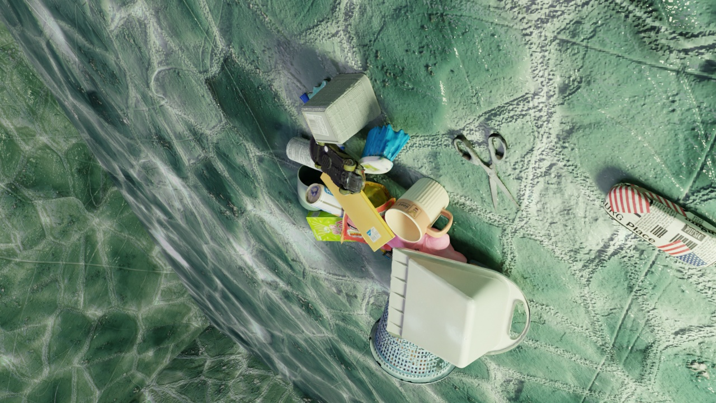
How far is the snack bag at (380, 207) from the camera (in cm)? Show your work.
Edges: (373, 182), (363, 243)
Actual size ~ 14.3 cm
Apparent size = sqrt((373 - 363)**2 + (243 - 182)**2) = 62 px
Focal length ~ 510 px
Depth = focal length * actual size / apparent size = 510 * 14.3 / 62 = 117.6 cm
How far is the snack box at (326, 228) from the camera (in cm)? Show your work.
Edges: (305, 218), (342, 218)
Actual size ~ 9.2 cm
Apparent size = 342 - 305 = 37 px
Depth = focal length * actual size / apparent size = 510 * 9.2 / 37 = 126.8 cm
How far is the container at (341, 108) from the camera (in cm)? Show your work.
Edges: (310, 131), (371, 84)
Actual size ~ 14.4 cm
Apparent size = sqrt((371 - 310)**2 + (131 - 84)**2) = 77 px
Depth = focal length * actual size / apparent size = 510 * 14.4 / 77 = 95.4 cm
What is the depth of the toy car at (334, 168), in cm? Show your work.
Edges: (311, 138), (362, 189)
Actual size ~ 13.9 cm
Apparent size = sqrt((362 - 311)**2 + (189 - 138)**2) = 72 px
Depth = focal length * actual size / apparent size = 510 * 13.9 / 72 = 98.5 cm
